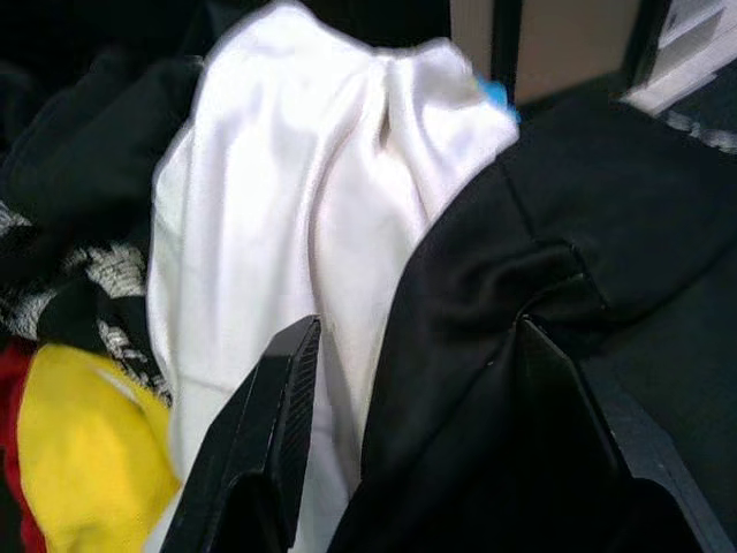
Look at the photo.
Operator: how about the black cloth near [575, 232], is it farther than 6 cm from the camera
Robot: yes
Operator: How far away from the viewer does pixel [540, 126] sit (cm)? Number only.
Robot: 12.7
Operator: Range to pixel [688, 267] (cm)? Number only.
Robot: 10.3
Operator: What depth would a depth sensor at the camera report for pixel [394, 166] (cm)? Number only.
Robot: 12.8
